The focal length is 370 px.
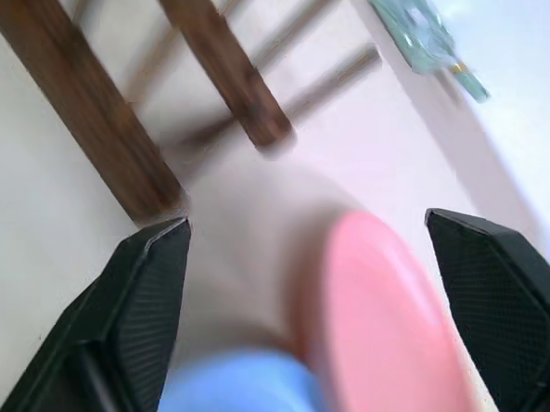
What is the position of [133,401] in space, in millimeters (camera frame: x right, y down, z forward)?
(-25, 35, 64)

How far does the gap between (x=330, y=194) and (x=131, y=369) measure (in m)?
0.232

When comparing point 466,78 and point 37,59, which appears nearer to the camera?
point 37,59

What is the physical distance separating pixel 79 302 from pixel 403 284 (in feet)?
0.907

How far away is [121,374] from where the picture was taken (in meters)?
0.061

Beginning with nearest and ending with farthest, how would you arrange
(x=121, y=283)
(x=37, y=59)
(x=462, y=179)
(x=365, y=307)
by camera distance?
1. (x=121, y=283)
2. (x=37, y=59)
3. (x=365, y=307)
4. (x=462, y=179)

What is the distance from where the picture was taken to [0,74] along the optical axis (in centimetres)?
16.8

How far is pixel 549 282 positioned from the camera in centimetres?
6.4

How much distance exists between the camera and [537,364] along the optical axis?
0.203 ft

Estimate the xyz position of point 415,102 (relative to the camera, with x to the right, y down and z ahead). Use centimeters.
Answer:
(19.7, -14.4, 50.9)

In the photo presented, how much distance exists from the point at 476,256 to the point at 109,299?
0.243 feet

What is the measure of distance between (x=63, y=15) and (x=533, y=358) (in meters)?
0.217

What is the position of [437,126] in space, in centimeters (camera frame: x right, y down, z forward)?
(23.9, -11.7, 53.6)

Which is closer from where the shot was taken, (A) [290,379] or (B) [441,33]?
(A) [290,379]

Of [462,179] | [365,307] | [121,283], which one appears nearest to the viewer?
[121,283]

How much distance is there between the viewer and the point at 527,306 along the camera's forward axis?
63 mm

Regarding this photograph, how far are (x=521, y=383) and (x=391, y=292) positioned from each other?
0.741 ft

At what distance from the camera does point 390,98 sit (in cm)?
44.5

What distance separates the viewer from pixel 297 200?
252 mm

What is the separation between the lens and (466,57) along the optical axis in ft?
1.917

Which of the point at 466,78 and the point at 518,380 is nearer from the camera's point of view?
the point at 518,380

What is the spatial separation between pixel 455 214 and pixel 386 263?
206mm

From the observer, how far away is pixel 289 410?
0.586ft
